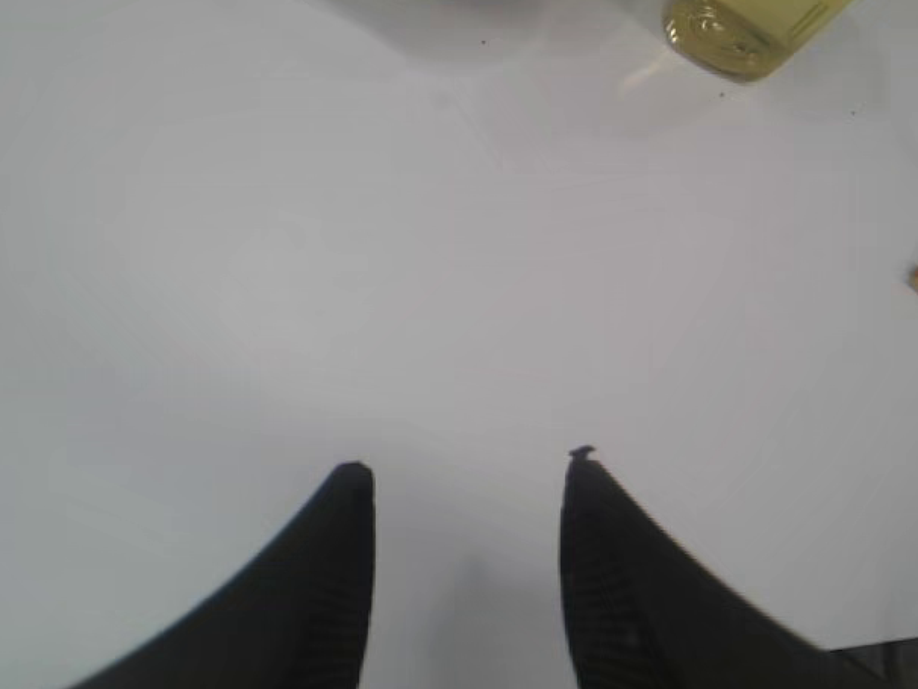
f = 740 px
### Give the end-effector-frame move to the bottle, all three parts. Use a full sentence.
The hand-frame displacement from the fingertips to the bottle is 4.8in right, 2.9in up and 10.2in forward.

